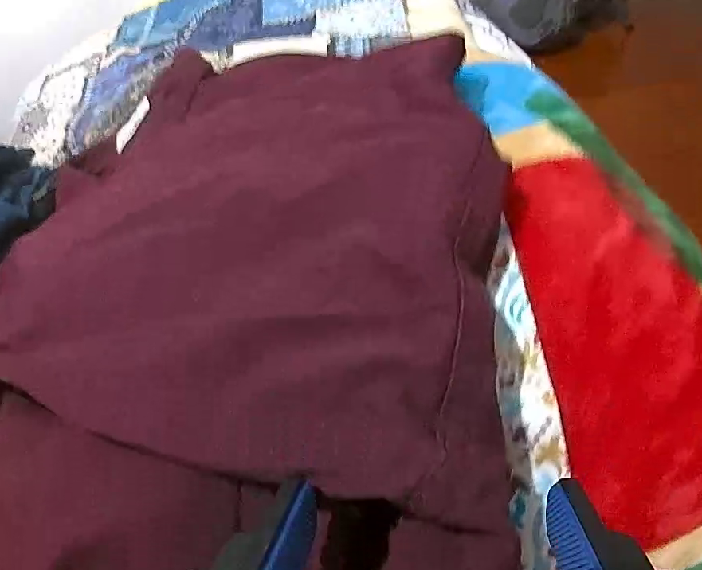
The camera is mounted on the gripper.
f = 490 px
Camera-to-surface at (165,414) range, in inches?
Answer: 5.2 inches.
So how much further back is the surface at (609,85) than the surface at (673,459), then, in inches?
Answer: 38.5 inches.
Looking at this photo, what's the depth of the surface at (467,462), in inches?
Answer: 4.2 inches.
depth check: the surface at (174,242) vs the surface at (688,532), which is farther
Answer: The surface at (174,242).
Give the 3D distance separating the surface at (435,460) and the surface at (165,414). Answer in inches.
Answer: 3.1 inches.
distance camera the surface at (435,460)
Answer in inches.
Answer: 4.2 inches.
Estimate the distance that separates the surface at (174,242) and the surface at (467,462). Answer in inches.
Answer: 5.2 inches.
Tell me how far it is between the surface at (688,532) and the surface at (673,459). Answer in inches.
Answer: 1.1 inches.
